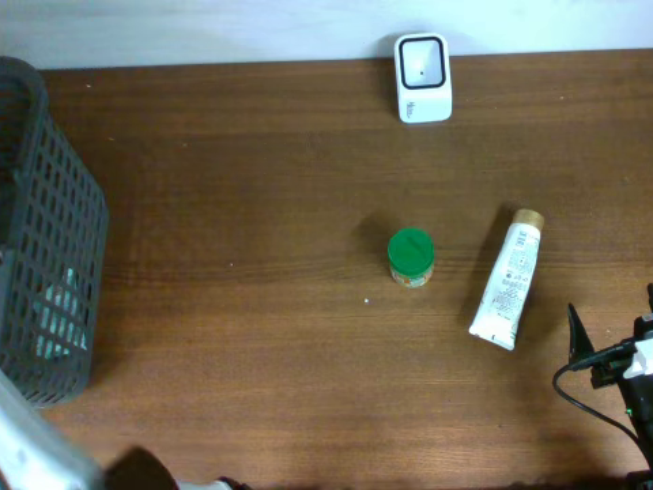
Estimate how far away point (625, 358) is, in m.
0.697
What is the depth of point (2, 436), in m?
0.378
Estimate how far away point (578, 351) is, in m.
0.706
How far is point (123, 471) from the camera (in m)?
0.421
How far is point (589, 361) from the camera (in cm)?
70.9
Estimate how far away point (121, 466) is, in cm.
42.5
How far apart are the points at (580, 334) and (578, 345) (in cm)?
1.6
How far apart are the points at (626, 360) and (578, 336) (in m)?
0.058
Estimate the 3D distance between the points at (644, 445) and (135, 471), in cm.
51.1
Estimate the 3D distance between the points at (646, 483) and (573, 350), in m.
0.170
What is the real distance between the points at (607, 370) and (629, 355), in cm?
3.1
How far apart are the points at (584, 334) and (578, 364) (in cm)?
3.7
